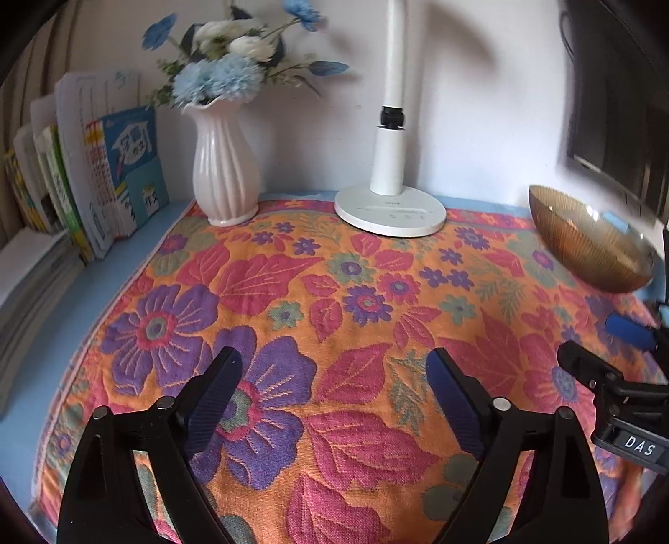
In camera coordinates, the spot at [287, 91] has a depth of 32.9 centimetres.
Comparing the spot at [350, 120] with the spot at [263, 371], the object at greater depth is the spot at [350, 120].
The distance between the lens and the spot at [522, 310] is 19.8 centimetres.
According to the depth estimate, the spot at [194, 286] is 21.4 centimetres from the camera.
